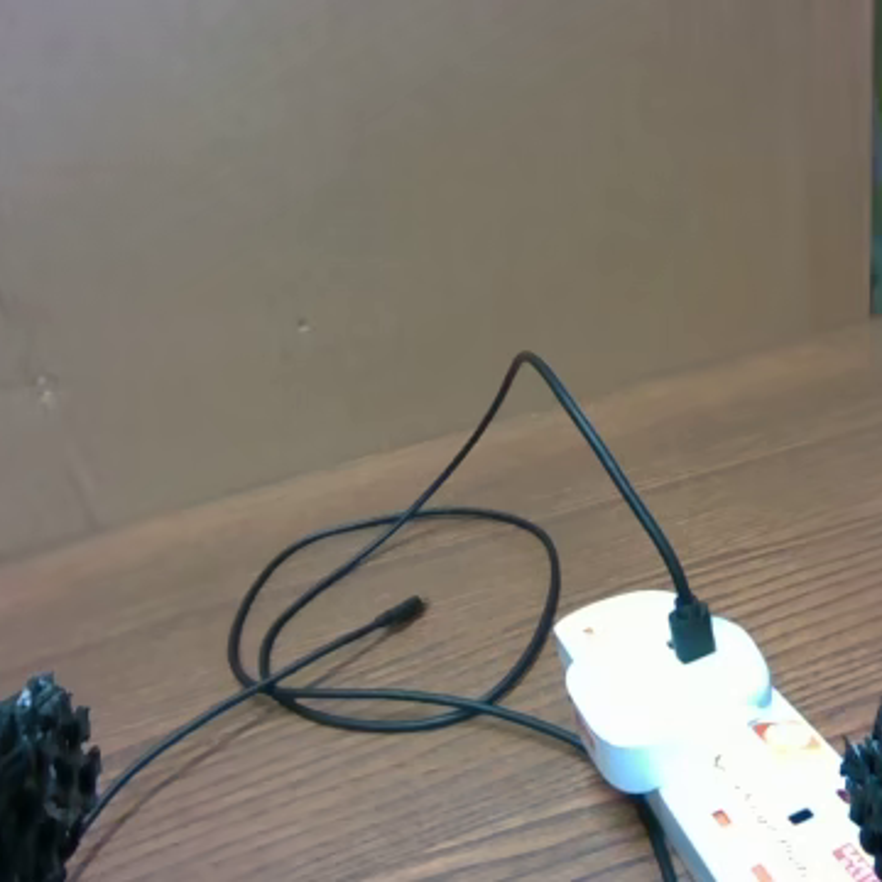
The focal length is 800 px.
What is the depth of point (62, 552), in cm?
59.2
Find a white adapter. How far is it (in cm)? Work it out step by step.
Position in the image: (701, 743)
Edge pixels: (650, 801), (783, 701)
Span in pixels = √((783 − 650)² + (801 − 701)²) = 166 px
Real span ≈ 6.1 cm
Distance from the camera = focal length × real span ÷ span in pixels = 800 × 6.1 ÷ 166 = 29.4 cm
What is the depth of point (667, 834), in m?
0.27
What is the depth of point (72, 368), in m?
0.57
